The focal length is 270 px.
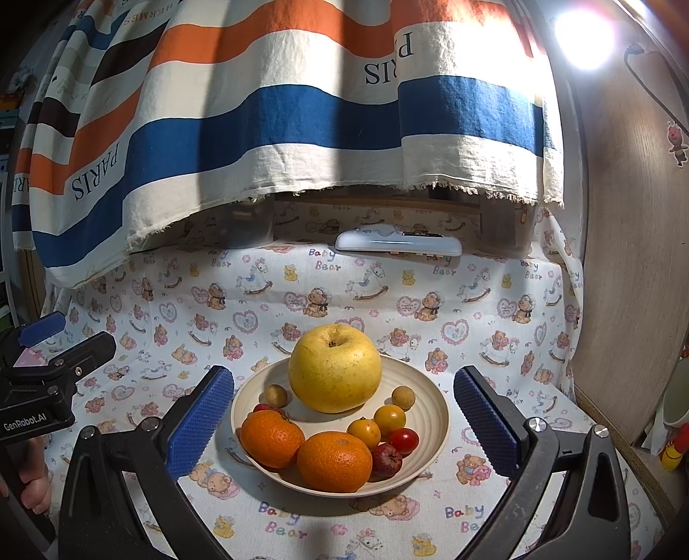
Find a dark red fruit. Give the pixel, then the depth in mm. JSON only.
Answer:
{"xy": [386, 459], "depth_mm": 159}

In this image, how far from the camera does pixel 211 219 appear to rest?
0.402 meters

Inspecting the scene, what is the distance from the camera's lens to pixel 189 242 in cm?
36.1

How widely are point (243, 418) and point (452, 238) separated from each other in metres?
0.278

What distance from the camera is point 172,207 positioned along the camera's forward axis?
0.208m

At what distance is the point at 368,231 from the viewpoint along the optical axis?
0.291 metres

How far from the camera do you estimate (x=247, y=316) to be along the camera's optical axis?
319mm

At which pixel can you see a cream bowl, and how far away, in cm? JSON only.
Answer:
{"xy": [434, 414], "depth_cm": 21.9}

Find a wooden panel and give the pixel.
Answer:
(638,259)

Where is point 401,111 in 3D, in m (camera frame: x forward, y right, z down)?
(0.220, 0.058, -0.183)

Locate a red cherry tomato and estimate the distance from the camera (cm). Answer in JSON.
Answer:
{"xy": [403, 440], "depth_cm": 17.8}

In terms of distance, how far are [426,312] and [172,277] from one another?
1.093 ft

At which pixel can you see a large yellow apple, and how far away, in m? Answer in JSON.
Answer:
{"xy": [334, 370], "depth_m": 0.208}

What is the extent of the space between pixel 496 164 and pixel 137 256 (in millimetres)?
469

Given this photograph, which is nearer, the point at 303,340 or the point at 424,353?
the point at 303,340

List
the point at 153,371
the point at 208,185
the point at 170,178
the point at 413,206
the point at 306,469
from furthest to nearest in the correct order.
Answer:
the point at 413,206 > the point at 153,371 > the point at 208,185 > the point at 170,178 > the point at 306,469

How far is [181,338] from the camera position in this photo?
0.329 meters

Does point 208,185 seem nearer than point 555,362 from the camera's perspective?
Yes

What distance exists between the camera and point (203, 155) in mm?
232

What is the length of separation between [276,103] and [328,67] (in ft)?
0.272

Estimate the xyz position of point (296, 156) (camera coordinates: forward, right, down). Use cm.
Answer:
(21.9, -4.5, -12.4)

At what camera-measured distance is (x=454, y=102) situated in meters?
0.180
